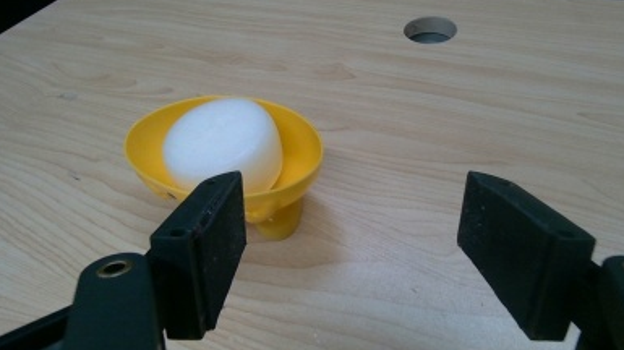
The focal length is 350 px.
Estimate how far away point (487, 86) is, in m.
0.282
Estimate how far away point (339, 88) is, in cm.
30.5
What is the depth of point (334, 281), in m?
0.199
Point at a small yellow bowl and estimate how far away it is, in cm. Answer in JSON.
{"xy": [274, 204], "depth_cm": 18.4}
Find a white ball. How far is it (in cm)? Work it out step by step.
Pixel: (222, 138)
Edge pixels: (164, 146), (281, 146)
Span in pixels = 281 - 164 = 117 px
Real span ≈ 6.4 cm
Depth = focal length · real span / span in pixels = 350 · 6.4 / 117 = 19.1 cm
